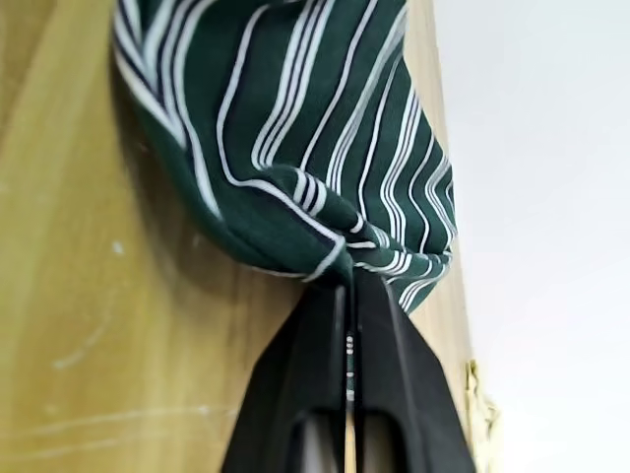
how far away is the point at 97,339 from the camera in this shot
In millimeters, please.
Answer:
72
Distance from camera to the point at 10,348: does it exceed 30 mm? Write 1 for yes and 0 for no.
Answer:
1
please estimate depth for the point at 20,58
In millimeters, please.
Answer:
66
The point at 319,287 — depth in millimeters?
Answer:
77
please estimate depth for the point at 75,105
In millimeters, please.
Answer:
73
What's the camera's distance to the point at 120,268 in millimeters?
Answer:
75
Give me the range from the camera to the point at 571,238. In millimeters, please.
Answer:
526
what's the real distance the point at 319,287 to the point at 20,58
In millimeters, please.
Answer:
88
